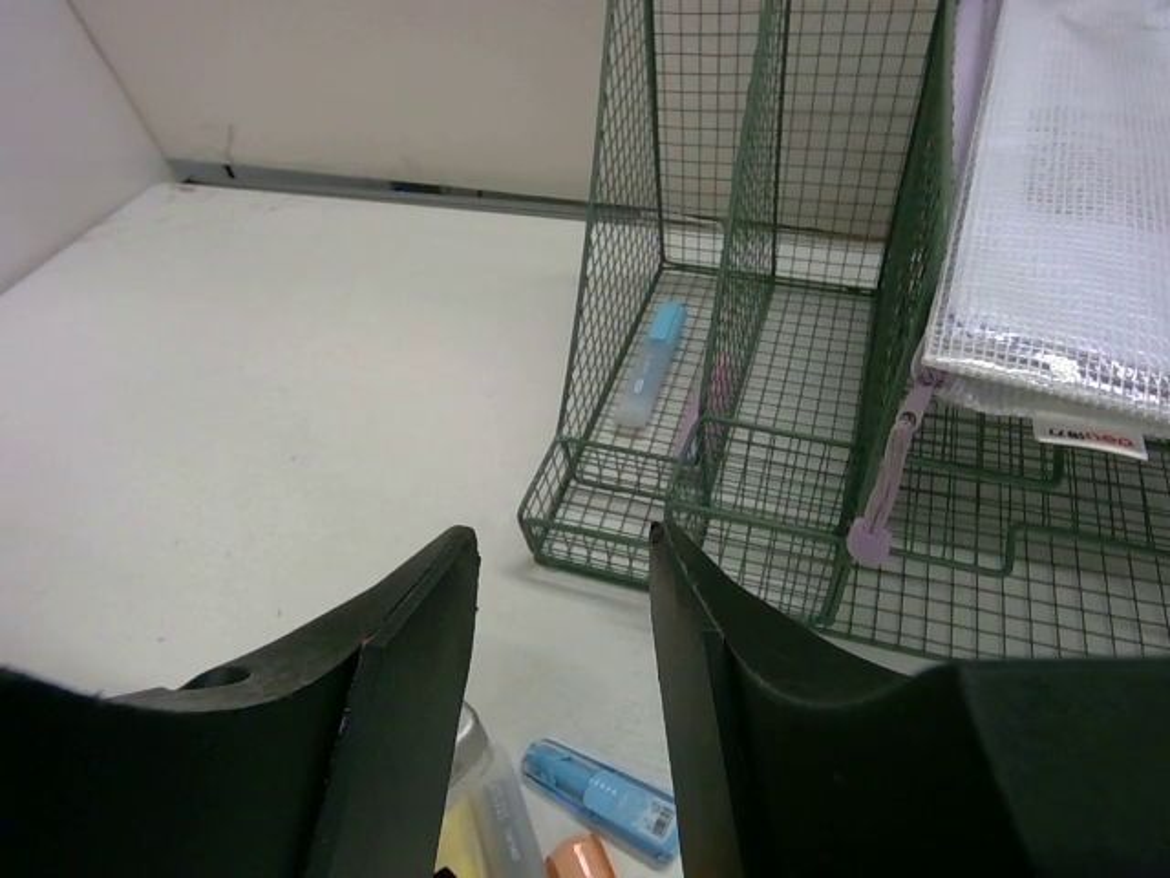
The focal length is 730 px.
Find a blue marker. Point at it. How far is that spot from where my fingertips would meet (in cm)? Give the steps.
Where the fingertips would meet: at (562, 538), depth ≈ 14.9 cm
Blue marker: at (604, 796), depth ≈ 33.3 cm
Forward = object depth - fingertip depth = 33.3 - 14.9 = 18.4 cm
Right of the fingertips ≈ 1.3 cm
Down from the fingertips ≈ 14.4 cm
Straight-line distance = √(forward² + right² + down²) = √(18.4² + 1.3² + 14.4²) = 23.4 cm
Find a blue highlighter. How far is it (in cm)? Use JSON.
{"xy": [651, 357], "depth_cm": 51.7}
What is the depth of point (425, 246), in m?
0.694
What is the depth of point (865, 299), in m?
0.560
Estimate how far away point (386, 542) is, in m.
0.462
